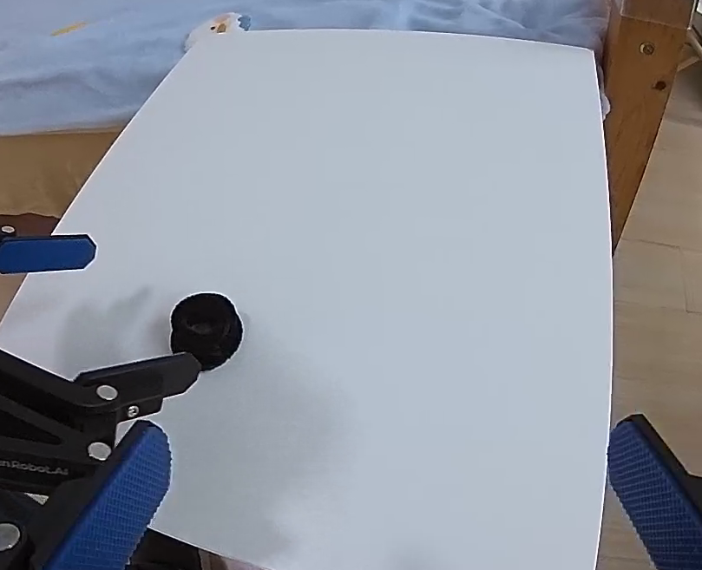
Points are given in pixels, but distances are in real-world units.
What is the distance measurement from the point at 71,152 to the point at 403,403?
64.6 cm

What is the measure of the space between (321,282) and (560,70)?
0.790ft

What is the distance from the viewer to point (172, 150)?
0.352 metres

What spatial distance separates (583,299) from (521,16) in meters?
0.338

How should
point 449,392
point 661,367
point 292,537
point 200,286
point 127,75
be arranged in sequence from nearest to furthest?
1. point 292,537
2. point 449,392
3. point 200,286
4. point 127,75
5. point 661,367

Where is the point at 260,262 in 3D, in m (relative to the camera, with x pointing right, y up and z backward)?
(-0.048, 0.012, -0.283)

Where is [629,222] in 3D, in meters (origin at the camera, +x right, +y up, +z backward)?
(0.486, 0.109, -0.841)

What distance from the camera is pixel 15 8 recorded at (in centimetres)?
85.0

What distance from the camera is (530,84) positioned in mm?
340

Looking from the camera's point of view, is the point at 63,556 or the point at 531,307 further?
the point at 531,307

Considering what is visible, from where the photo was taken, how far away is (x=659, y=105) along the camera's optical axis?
390mm

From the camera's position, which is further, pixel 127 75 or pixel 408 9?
pixel 127 75

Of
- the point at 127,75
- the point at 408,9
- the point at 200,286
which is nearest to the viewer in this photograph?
the point at 200,286

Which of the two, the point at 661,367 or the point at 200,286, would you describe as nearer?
the point at 200,286

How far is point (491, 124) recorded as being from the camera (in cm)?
32.0

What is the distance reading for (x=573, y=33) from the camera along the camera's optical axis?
41.4 cm

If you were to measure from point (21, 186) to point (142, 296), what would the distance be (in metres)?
0.702

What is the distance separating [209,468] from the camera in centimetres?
22.2

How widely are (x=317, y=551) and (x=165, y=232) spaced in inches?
7.95

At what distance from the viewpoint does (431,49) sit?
378 millimetres

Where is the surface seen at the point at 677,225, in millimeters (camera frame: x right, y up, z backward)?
(582, 106, -825)

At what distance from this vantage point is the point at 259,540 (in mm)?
201

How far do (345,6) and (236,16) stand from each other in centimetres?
14.3
